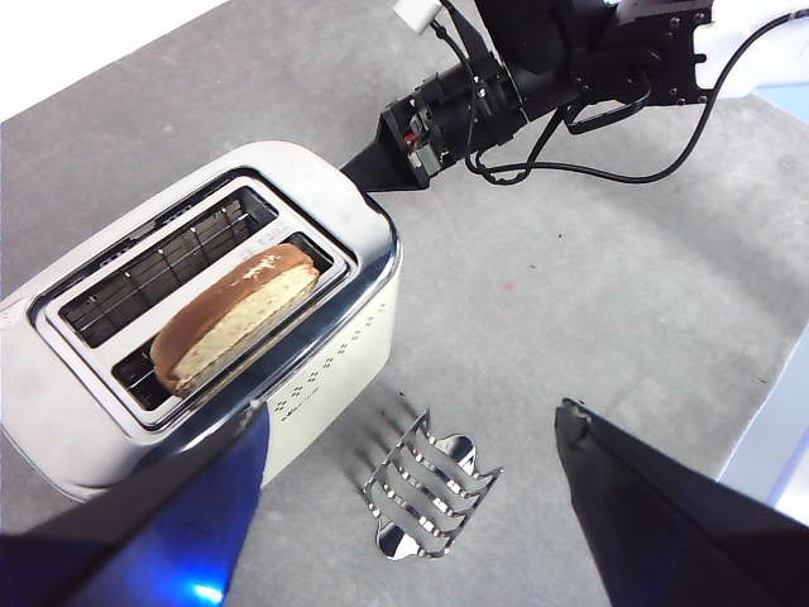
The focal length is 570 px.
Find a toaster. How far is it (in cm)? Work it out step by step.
Position in the image: (91, 417)
Edge pixels: (28, 460), (389, 219)
Apparent size = √((389 − 28)² + (460 − 219)²) = 434 px
Real size ≈ 24.9 cm
Depth = focal length × real size / apparent size = 570 × 24.9 / 434 = 32.7 cm
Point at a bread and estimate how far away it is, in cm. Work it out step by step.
Position in the image: (250, 297)
Edge pixels: (157, 374), (304, 252)
Apparent size = √((304 − 157)² + (374 − 252)²) = 191 px
Real size ≈ 9.9 cm
Depth = focal length × real size / apparent size = 570 × 9.9 / 191 = 29.5 cm
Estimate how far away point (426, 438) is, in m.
0.501
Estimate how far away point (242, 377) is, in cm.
32.8
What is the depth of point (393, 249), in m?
0.382
